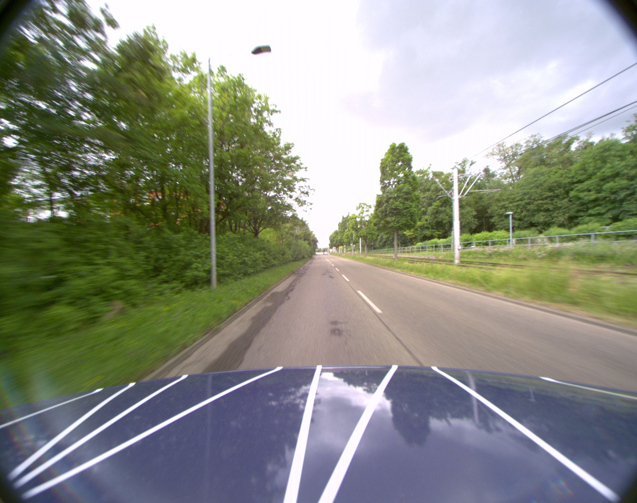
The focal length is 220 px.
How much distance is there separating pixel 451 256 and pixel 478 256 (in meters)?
4.60

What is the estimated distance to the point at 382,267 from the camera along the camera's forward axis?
19.2 m

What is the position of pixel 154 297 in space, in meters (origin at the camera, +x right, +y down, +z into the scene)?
(-4.61, 1.21, 6.23)

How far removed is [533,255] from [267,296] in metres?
19.6

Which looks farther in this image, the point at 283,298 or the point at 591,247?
the point at 591,247

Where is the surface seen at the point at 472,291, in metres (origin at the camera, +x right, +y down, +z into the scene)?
(5.32, 1.28, 7.76)

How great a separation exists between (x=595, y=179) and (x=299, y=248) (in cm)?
4282

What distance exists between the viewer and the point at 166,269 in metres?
8.04

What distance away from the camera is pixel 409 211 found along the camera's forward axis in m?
16.8

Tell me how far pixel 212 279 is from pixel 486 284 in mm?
9387

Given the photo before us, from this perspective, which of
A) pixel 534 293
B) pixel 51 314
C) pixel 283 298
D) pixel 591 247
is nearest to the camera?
pixel 51 314

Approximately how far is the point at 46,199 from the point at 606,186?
179 feet

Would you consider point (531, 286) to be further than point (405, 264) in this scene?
No

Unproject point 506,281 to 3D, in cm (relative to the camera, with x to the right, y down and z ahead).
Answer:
(571, 83, 685)

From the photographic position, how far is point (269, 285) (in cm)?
969

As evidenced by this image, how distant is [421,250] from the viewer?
43.6m

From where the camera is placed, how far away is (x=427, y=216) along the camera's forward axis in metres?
43.7

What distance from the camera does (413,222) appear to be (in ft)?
57.1

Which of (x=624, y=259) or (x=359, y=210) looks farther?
(x=359, y=210)

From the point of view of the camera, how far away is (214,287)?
7.71 meters

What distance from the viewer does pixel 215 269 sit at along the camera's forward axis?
9.27 meters

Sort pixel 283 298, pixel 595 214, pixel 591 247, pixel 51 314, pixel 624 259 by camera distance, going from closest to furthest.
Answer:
1. pixel 51 314
2. pixel 283 298
3. pixel 624 259
4. pixel 591 247
5. pixel 595 214

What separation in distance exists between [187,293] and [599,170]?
52.1 meters
